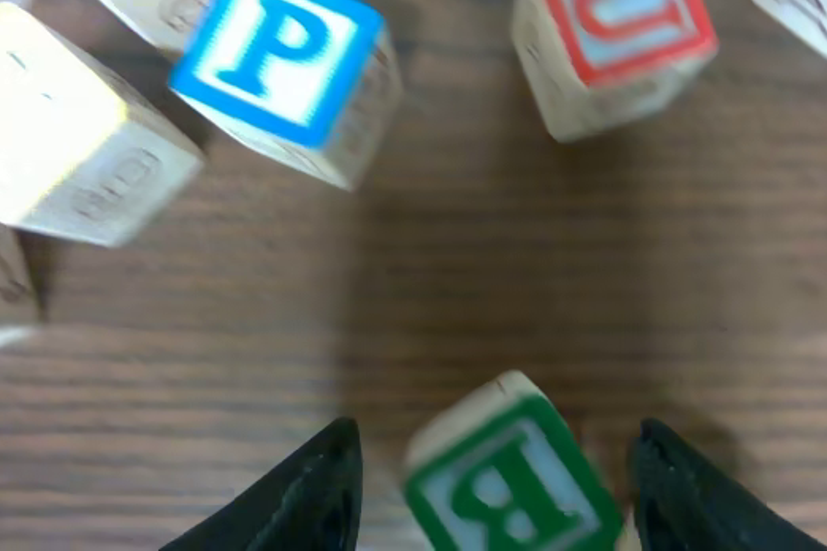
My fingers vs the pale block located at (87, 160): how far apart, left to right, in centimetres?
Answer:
It's 7.2 cm left.
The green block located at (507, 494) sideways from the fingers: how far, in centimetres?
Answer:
My estimate is 0.4 cm right.
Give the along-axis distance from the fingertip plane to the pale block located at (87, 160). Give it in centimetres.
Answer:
2.1 cm in the pointing direction.
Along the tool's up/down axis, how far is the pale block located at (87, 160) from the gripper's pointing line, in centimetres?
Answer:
4.9 cm up in the tool frame.
